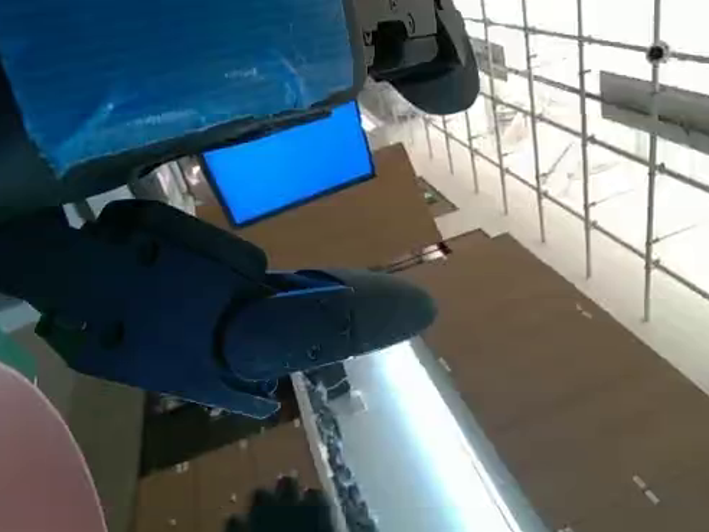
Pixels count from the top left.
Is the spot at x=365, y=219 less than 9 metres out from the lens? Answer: yes
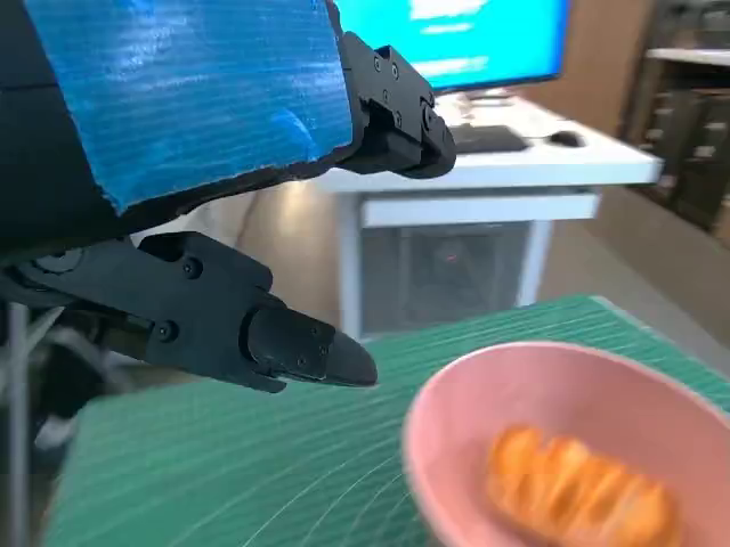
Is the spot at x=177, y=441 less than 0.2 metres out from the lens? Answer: no
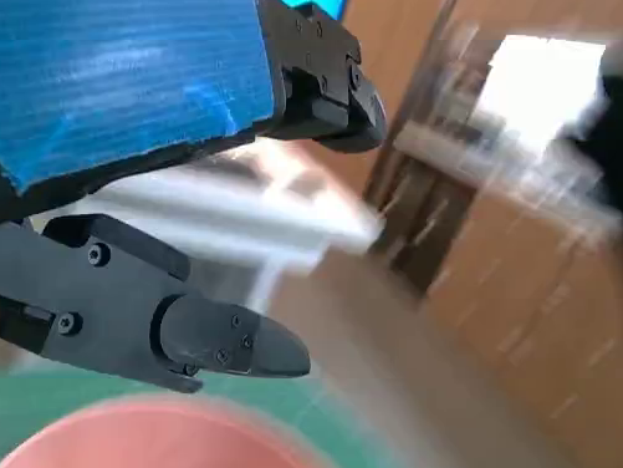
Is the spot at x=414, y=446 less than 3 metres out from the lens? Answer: yes
